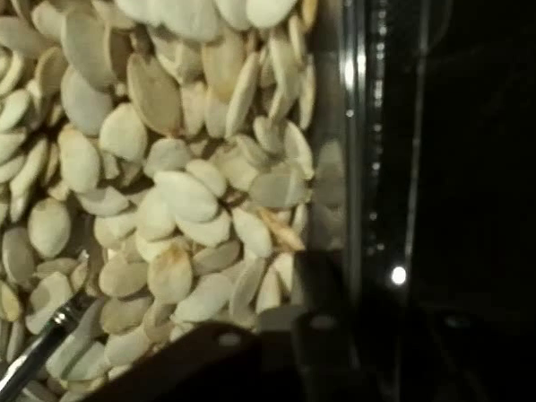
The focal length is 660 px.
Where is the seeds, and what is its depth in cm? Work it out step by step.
Position in the image: (185, 196)
Edges: (167, 172), (207, 221)
Apparent size = sqrt((207 - 167)^2 + (221 - 172)^2) = 63 px
True size: about 1.9 cm
Distance from the camera = focal length * true size / apparent size = 660 * 1.9 / 63 = 19.9 cm
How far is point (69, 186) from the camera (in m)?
0.20
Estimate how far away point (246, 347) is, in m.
0.12
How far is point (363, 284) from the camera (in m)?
0.15
